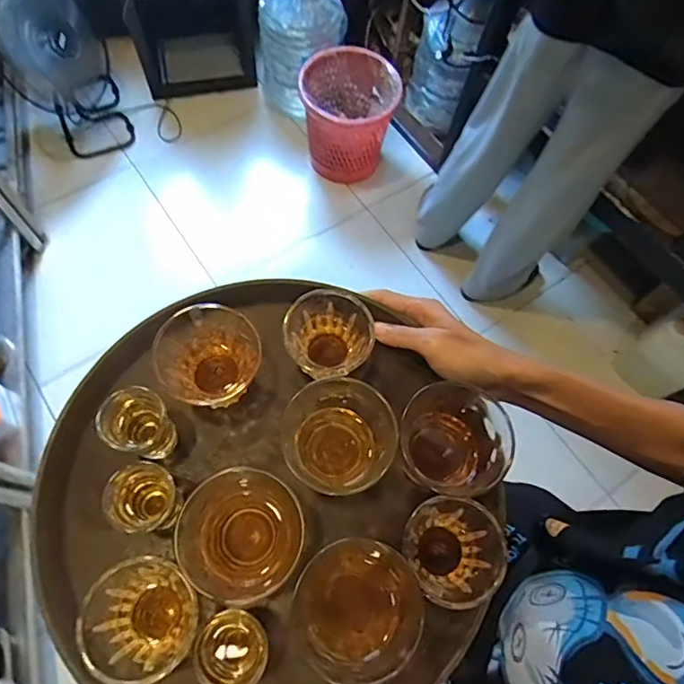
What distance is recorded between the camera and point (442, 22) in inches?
60.78

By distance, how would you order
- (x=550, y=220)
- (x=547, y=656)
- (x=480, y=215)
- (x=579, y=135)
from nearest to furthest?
(x=547, y=656), (x=579, y=135), (x=550, y=220), (x=480, y=215)

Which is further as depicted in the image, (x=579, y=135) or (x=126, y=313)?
(x=126, y=313)

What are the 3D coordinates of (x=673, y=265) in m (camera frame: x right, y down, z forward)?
(0.805, -0.186, 1.243)

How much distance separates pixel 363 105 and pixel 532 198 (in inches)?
29.02

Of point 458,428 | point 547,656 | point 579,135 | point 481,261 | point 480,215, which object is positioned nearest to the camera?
point 547,656

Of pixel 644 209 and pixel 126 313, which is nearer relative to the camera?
pixel 644 209

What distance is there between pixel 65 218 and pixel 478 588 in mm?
1784

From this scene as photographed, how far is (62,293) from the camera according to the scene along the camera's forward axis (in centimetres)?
165.1

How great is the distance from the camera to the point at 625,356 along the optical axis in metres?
1.654

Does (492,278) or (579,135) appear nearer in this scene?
(579,135)

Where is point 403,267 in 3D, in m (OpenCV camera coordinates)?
(0.206, -0.251, 1.719)

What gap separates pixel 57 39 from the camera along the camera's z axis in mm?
1532

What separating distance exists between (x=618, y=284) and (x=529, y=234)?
406mm

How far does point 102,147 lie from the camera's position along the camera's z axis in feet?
6.091

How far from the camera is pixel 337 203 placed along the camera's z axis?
1.766 m

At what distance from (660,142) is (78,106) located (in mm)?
1786

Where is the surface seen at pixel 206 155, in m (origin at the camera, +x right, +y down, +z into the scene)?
(-0.553, -0.756, 2.085)

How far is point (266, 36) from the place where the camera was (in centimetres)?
166.2

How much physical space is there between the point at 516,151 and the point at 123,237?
131.4 centimetres

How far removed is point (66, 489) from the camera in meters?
0.376

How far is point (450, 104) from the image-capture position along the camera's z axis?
1821mm

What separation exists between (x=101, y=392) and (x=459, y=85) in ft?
5.583
